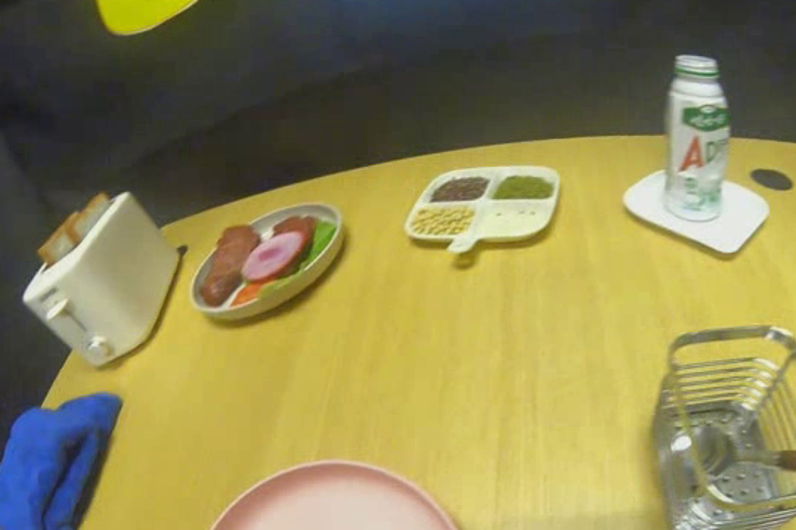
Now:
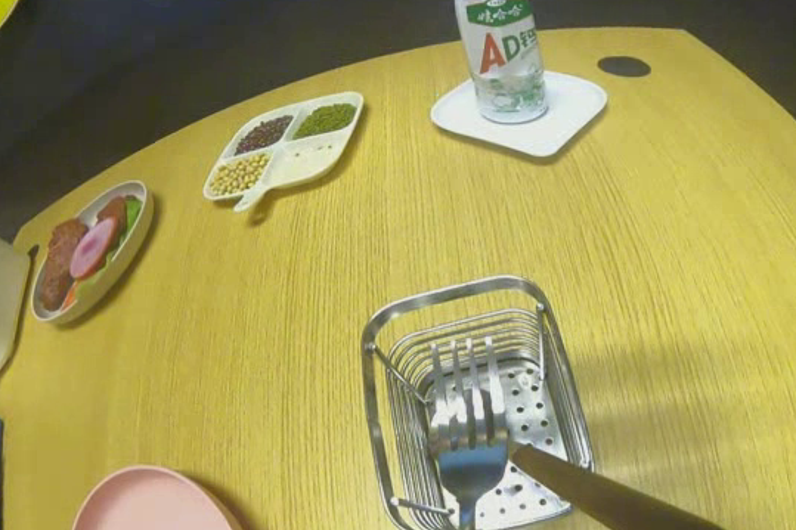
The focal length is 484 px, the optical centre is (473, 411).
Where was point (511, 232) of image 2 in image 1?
[707, 311]
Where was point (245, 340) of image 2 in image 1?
[459, 366]
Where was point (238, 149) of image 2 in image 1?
[435, 197]
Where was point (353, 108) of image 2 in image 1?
[549, 182]
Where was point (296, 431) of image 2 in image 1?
[514, 453]
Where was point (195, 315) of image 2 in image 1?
[399, 337]
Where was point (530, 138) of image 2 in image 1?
[713, 235]
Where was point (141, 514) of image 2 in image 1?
[324, 509]
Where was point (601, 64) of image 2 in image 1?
[753, 175]
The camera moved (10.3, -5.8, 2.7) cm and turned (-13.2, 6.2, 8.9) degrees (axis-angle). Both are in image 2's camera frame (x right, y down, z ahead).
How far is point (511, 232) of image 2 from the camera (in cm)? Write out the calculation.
In image 1: (707, 311)
Lens distortion: too large to triangulate
Depth: about 31.0 cm
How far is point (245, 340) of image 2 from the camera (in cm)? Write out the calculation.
In image 1: (459, 366)
Lens distortion: too large to triangulate
Depth: about 32.1 cm
